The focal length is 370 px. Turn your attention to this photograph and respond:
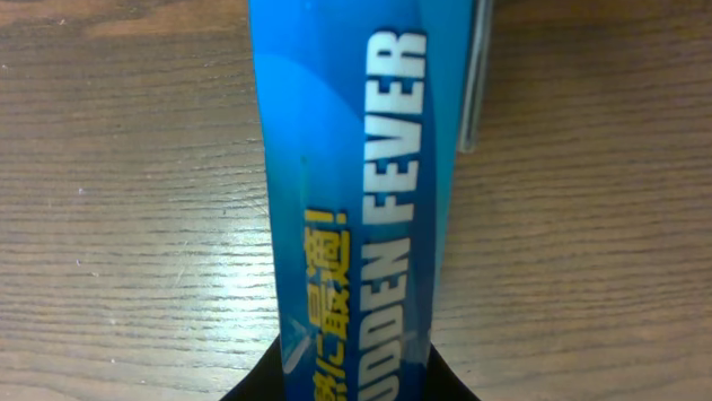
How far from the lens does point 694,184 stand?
13.5 cm

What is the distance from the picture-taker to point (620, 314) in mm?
150

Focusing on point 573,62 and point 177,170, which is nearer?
point 573,62

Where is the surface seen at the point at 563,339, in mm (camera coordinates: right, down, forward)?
(88, 59, 156)

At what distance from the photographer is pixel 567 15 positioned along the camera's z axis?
124 millimetres

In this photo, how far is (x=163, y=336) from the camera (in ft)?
0.569

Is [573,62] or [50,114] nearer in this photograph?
[573,62]

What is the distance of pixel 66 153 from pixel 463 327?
0.609 ft

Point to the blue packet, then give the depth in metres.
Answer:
[354,190], 0.049 metres

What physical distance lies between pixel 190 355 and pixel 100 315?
0.047 meters

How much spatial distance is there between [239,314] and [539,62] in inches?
6.28

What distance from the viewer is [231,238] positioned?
0.157 meters

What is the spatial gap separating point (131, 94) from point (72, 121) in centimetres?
3.0

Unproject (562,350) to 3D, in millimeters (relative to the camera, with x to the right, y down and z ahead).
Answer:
(88, 64, 157)

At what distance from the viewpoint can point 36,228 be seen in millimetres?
164

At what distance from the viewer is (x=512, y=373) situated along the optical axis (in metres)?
0.162

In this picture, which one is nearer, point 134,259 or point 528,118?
point 528,118

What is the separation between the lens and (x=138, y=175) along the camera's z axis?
153 mm
